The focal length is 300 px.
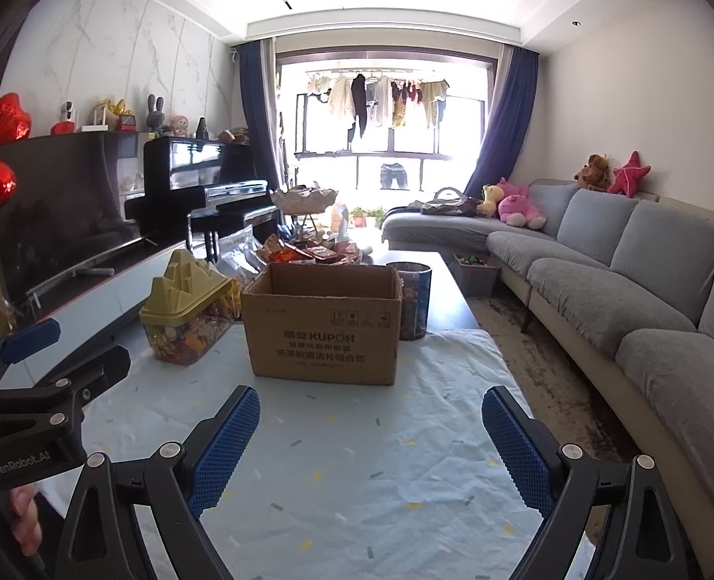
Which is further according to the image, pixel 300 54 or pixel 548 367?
pixel 300 54

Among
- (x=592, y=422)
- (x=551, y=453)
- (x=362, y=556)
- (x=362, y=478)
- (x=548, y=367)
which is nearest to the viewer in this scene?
(x=551, y=453)

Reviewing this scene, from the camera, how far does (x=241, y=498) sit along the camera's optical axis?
0.251 metres

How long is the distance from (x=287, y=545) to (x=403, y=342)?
42.5cm

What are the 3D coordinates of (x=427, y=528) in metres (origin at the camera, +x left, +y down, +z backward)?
(-0.067, 0.237, -0.222)

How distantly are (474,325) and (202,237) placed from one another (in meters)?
2.250

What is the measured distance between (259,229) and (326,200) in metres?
1.901

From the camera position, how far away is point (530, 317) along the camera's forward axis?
1.350m

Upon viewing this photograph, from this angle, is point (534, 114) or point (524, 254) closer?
point (524, 254)

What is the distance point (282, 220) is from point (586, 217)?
2.555 meters

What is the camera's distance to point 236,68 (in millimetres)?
2434

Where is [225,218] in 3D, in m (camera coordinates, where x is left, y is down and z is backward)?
(1.036, -0.564, -2.157)

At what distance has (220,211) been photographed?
7.223 ft

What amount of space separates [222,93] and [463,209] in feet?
8.614

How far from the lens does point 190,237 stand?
5.624 ft

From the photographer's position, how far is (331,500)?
261 mm

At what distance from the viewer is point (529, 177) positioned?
2.505m

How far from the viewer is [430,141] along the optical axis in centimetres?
371.1

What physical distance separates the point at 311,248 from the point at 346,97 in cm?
304.4

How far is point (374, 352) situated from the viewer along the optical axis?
42.4cm

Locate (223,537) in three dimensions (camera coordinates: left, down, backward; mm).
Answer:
(138, 244, -200)

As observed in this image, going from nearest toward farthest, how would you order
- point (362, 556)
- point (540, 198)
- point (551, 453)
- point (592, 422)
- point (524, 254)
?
point (551, 453), point (362, 556), point (592, 422), point (524, 254), point (540, 198)

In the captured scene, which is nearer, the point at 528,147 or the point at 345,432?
the point at 345,432
